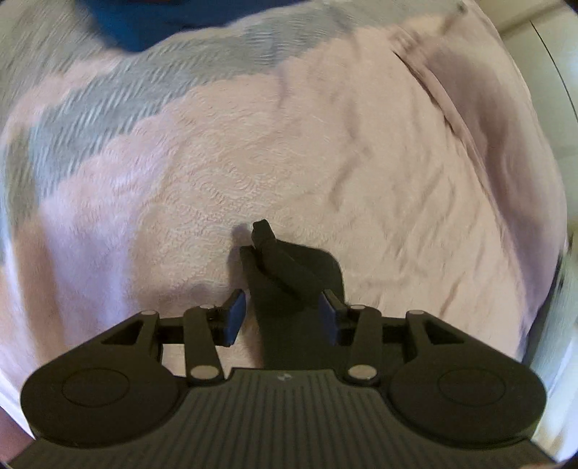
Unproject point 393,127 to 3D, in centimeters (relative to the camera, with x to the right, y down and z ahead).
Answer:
(13.3, -12.7, 29.7)

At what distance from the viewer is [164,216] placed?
0.18m

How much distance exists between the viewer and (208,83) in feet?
0.66

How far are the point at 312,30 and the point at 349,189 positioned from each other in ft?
0.67

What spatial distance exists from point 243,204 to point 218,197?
0.074 ft

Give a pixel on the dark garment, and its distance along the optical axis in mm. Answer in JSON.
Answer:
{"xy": [289, 274], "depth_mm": 208}

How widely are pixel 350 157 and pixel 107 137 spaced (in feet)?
0.76

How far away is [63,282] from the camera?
0.15 meters

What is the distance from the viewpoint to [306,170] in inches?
9.87

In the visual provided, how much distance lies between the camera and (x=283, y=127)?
24.0 cm

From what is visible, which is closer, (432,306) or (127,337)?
(127,337)

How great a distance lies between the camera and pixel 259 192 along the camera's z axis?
226 millimetres

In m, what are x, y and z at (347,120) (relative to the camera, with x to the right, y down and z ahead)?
(0.068, -0.120, 0.272)

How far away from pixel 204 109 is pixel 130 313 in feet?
0.56

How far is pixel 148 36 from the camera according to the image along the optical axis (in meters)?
0.16

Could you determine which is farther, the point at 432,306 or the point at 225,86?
the point at 432,306

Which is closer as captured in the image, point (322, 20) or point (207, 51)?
point (207, 51)

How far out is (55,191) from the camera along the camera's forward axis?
0.15 m

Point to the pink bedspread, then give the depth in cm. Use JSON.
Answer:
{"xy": [181, 202], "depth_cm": 19.1}
